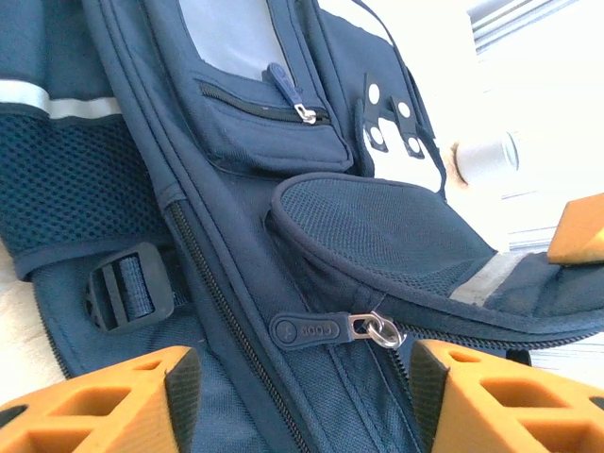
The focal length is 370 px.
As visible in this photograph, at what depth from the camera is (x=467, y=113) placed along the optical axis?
64.6cm

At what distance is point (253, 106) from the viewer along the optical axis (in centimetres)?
19.4

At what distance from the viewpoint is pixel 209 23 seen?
0.204 meters

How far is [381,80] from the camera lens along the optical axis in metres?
0.295

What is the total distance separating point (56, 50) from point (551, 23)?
34.01 inches

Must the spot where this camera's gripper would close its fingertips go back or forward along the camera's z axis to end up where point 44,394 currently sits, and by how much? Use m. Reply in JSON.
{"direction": "back", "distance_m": 0.026}

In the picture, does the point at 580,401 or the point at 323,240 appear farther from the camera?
the point at 323,240

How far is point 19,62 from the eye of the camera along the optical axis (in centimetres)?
15.8

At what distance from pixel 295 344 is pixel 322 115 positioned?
146mm

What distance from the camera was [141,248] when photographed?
0.143 m

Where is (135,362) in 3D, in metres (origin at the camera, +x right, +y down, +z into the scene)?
(-0.036, 0.030, 0.080)

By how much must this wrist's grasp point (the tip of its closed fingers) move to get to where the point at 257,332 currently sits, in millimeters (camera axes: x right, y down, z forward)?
(-17, 10, 55)

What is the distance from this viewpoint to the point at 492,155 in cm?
52.9

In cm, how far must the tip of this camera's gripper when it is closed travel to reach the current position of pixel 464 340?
6.6

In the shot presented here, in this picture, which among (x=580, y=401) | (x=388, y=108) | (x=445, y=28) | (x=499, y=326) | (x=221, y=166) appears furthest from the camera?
(x=445, y=28)

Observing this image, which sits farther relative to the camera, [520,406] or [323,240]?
[323,240]

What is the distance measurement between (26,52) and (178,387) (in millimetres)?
166

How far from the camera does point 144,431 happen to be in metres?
0.064

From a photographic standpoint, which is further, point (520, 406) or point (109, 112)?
point (109, 112)

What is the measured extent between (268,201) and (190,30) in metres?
0.101

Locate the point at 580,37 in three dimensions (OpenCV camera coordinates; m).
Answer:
(0.521, -0.344, 0.671)

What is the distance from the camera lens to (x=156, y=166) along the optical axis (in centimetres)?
15.4

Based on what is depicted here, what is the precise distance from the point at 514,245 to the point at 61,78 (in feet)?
2.572

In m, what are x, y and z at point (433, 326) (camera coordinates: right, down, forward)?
(0.048, 0.036, 0.131)

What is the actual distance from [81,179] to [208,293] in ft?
0.254

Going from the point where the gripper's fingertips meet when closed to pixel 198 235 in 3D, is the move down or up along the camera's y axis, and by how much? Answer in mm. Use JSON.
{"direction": "up", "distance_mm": 30}

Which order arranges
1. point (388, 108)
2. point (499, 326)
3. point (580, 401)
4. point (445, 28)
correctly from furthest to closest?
1. point (445, 28)
2. point (388, 108)
3. point (499, 326)
4. point (580, 401)
